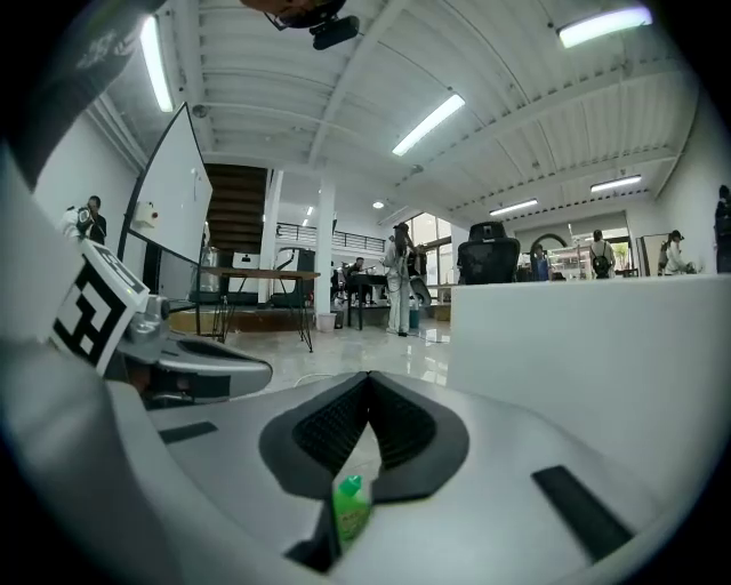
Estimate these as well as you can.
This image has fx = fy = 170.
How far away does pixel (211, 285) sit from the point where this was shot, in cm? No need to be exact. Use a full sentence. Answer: From the lens, pixel (211, 285) is about 263 centimeters away.
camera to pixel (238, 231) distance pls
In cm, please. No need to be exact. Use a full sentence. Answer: Looking through the camera, pixel (238, 231) is about 332 centimeters away.
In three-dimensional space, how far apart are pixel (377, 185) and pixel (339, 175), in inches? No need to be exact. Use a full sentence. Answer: The distance from pixel (377, 185) to pixel (339, 175) is 33 inches.
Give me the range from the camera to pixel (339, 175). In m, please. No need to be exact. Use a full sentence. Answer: Looking through the camera, pixel (339, 175) is about 2.91 meters away.
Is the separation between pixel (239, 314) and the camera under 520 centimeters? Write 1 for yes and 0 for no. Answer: 1
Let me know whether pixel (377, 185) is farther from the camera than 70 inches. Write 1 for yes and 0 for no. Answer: 1
